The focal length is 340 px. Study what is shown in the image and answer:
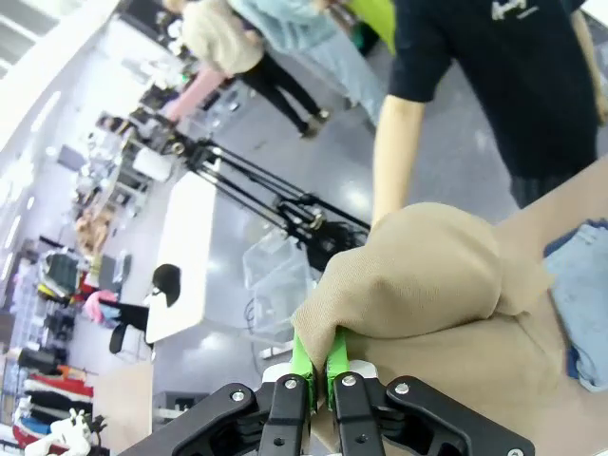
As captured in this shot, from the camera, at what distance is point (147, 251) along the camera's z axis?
475.0 centimetres

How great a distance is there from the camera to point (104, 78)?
5.33m

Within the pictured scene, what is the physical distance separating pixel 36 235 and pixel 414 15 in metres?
7.07

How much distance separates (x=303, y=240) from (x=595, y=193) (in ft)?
4.09

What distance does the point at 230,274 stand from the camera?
2.92 m

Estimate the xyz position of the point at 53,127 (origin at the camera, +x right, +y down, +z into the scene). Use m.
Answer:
(-4.645, -1.891, 5.020)

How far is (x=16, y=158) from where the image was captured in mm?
4561

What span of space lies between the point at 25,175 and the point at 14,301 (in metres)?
2.35

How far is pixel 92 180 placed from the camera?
18.968ft

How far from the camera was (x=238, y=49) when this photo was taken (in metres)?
2.36

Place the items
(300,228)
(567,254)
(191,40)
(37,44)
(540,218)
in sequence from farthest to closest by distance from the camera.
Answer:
1. (37,44)
2. (191,40)
3. (300,228)
4. (540,218)
5. (567,254)

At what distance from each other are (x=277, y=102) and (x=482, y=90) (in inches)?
91.01

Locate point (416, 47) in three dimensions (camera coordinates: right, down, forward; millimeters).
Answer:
(218, -351, 579)

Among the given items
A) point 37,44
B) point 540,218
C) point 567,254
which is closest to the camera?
point 567,254

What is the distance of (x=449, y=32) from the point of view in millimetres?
560

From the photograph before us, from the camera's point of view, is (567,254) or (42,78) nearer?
(567,254)

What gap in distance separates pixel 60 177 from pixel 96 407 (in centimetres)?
498.8

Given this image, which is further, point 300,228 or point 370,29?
point 370,29

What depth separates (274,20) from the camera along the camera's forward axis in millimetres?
1521

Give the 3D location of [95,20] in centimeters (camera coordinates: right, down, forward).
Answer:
(-394.9, -396.7, 481.6)

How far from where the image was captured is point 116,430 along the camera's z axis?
1.77 meters

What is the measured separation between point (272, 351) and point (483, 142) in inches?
75.57

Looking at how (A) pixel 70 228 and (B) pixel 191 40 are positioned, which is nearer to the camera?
(B) pixel 191 40
